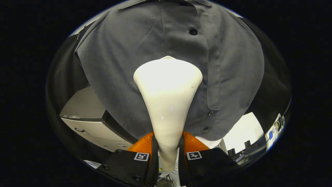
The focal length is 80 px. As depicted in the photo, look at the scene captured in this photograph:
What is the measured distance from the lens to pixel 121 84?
15.4 cm

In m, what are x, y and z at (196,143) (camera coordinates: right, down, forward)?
(0.040, 0.077, 0.093)

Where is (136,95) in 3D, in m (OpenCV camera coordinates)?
(-0.067, 0.003, 0.167)

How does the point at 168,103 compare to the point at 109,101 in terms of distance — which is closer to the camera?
the point at 168,103

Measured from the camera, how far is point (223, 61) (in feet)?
0.442

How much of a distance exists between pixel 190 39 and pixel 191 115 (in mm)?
187

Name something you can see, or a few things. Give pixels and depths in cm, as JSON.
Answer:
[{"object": "garment steamer", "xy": [167, 88], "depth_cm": 10.7}, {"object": "buttoned placket", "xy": [193, 44], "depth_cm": 11.5}, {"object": "hanging grey shirt", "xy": [124, 64], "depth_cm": 13.4}]

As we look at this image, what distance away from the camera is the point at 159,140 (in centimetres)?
10.6

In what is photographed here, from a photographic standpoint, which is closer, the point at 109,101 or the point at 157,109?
the point at 157,109

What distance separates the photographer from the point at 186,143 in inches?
3.79

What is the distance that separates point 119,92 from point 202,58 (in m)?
0.185

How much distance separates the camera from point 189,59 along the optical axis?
5.30 inches

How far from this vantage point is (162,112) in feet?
0.354

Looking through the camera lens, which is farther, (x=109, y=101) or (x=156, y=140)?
(x=109, y=101)

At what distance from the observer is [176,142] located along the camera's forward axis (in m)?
0.105

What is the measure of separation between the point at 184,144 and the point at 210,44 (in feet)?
0.649

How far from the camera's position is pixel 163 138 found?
0.342 ft

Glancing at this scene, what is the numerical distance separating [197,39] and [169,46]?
0.052 meters
